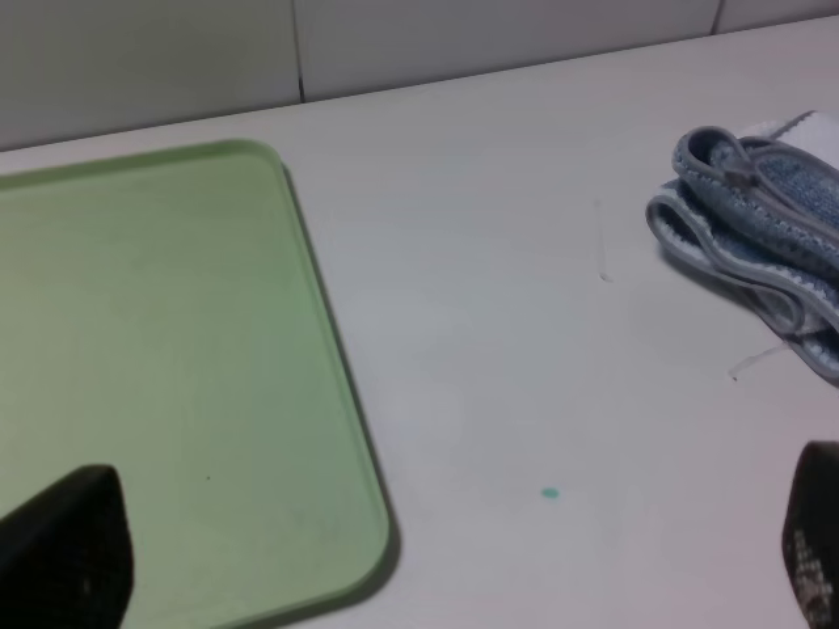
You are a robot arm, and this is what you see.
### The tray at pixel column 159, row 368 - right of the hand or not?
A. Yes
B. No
B

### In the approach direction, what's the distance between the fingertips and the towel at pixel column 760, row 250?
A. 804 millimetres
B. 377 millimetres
B

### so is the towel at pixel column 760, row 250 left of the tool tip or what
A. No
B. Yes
A

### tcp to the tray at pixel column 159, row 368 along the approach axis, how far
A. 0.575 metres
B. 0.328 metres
B

